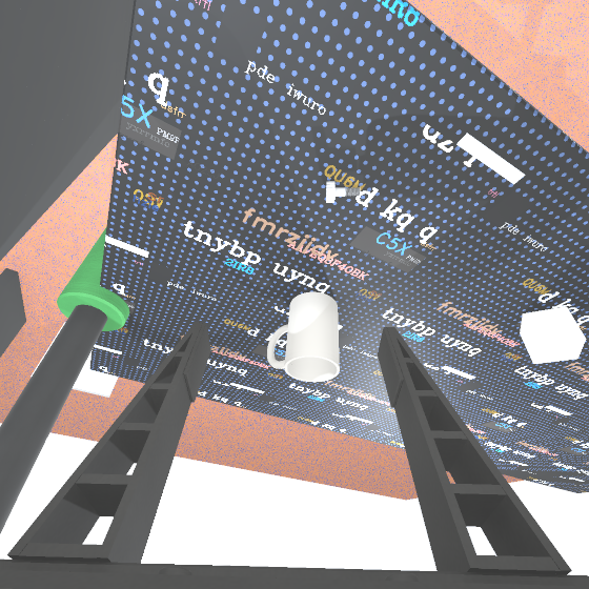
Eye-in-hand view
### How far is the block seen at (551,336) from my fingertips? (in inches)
16.9 in.

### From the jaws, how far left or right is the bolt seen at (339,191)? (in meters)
0.038 m to the right.

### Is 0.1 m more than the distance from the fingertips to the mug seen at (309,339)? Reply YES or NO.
NO.

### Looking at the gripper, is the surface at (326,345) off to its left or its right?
Right.

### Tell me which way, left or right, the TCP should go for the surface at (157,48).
Left.

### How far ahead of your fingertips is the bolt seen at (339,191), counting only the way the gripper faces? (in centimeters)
21.3 cm.

